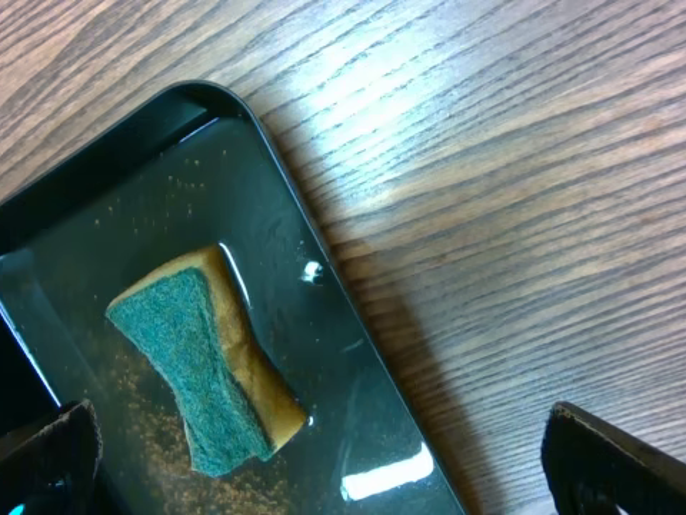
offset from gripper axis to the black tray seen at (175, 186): 6.7 cm to the left and 1.1 cm up
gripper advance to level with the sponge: 9.2 cm
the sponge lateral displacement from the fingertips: 6.0 cm to the left
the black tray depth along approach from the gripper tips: 13.5 cm
